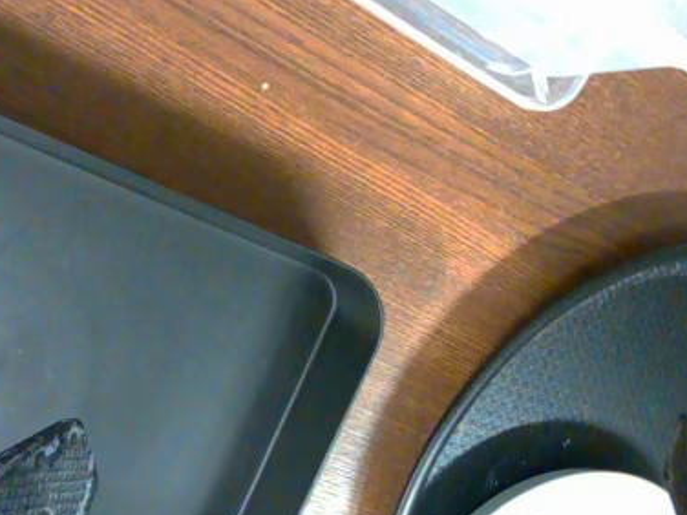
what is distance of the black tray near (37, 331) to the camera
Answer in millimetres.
242mm
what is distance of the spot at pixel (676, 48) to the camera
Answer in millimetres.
175mm
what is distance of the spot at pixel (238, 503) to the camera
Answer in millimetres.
273mm
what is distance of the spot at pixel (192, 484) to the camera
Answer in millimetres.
267mm
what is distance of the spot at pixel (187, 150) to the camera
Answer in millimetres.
247mm
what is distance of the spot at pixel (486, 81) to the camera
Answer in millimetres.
270mm
